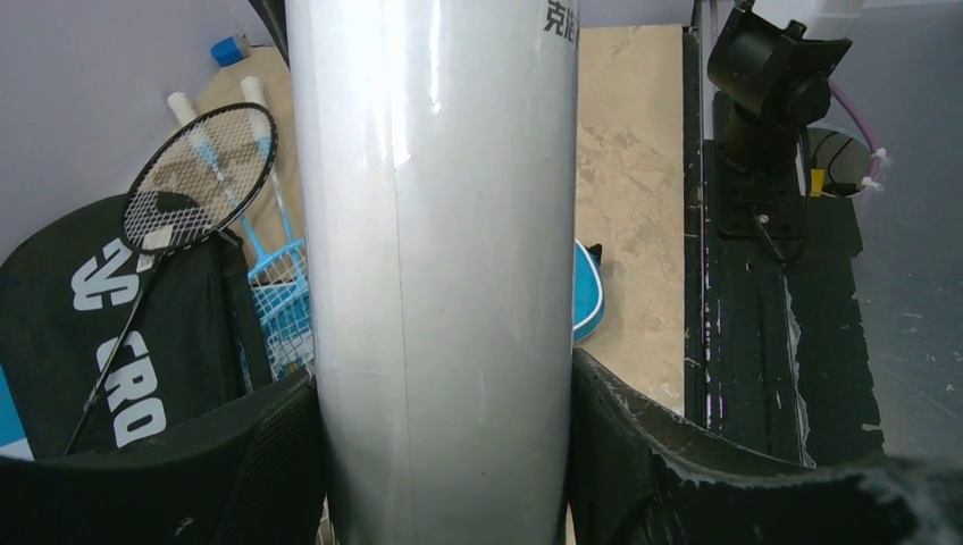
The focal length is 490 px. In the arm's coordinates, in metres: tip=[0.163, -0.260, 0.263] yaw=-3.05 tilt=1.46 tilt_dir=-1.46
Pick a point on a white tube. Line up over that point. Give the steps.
White tube: at (436, 82)
Going straight down, the gripper lands at: (463, 359)
Error right in the picture ≈ 0.017 m, ignoring height (the point only appears left of the landing spot because of the viewpoint)
Error up in the picture ≈ 0.007 m
Picture right, in the arm's axes = (cos(yaw), sin(yaw)) = (cos(-3.05), sin(-3.05)) = (-0.996, -0.091)
Picture up, in the arm's axes = (-sin(yaw), cos(yaw)) = (0.091, -0.996)
Move = error right × picture right + error up × picture up = 0.017 × (-0.996, -0.091) + 0.007 × (0.091, -0.996) = (-0.016, -0.009) m
Goal = tip + move = (0.163, -0.260) + (-0.016, -0.009) = (0.147, -0.269) m
Length of the move = √((-0.016)² + (-0.009)²) = 0.018 m
Lined up already (within 0.02 m)? 0.018 < 0.02, so yes
